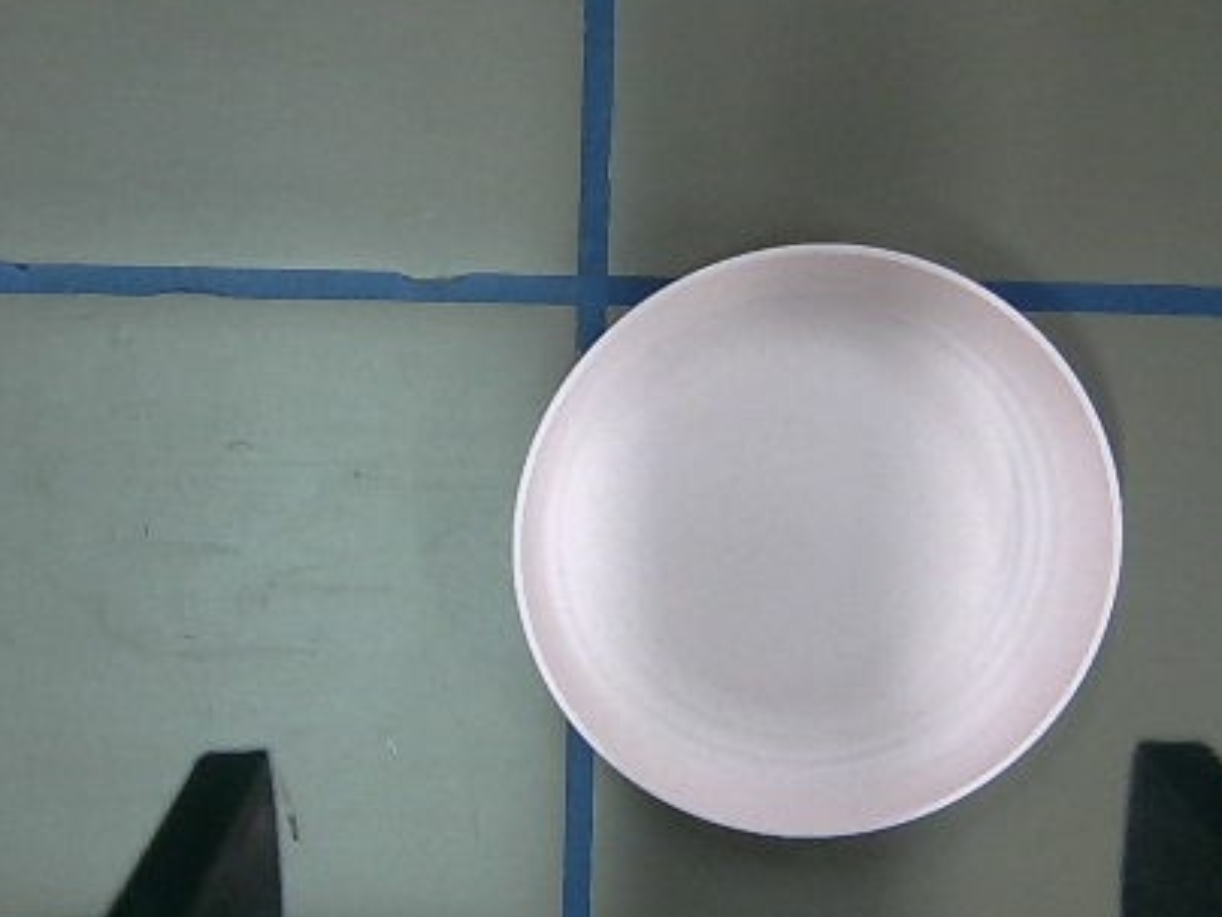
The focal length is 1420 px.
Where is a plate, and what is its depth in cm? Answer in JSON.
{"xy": [818, 537], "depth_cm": 48.2}
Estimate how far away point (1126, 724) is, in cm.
49.9
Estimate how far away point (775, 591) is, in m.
0.49
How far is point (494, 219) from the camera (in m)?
0.47
